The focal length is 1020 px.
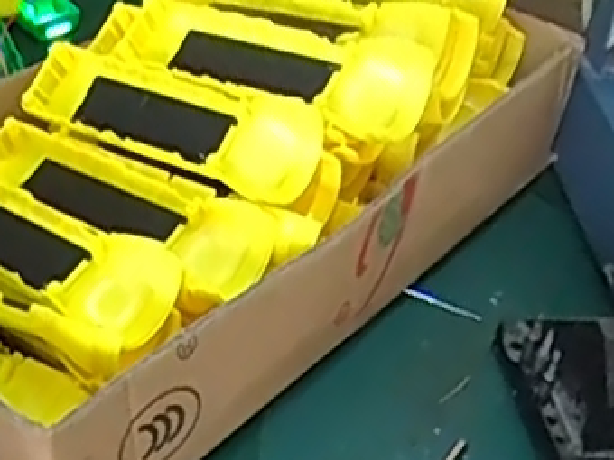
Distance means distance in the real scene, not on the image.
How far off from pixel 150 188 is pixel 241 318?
98mm

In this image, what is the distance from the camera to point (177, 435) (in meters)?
0.42

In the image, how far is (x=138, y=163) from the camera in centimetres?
51.7

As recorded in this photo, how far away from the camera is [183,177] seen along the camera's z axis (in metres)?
0.51

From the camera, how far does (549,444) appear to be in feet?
1.58

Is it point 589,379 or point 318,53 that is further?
point 318,53

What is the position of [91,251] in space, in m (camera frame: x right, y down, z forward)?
(-0.096, 0.009, 0.452)

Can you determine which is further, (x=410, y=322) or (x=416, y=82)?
(x=410, y=322)

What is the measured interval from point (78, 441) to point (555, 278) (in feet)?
1.05

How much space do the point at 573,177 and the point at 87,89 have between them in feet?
0.97

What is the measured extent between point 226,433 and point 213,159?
13.3 cm

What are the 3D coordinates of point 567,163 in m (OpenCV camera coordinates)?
(0.159, -0.040, 0.657)

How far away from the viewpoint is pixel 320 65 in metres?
0.53

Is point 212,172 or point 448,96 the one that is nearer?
point 212,172

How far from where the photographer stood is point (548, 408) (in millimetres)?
499

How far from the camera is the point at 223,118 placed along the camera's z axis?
20.43 inches

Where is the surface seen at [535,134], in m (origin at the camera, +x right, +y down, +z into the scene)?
(0.138, -0.058, 0.655)

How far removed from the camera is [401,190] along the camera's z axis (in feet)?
1.72

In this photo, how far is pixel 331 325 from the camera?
50.3cm

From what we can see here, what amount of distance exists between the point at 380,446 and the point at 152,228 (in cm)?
15.7

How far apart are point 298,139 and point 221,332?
116 mm
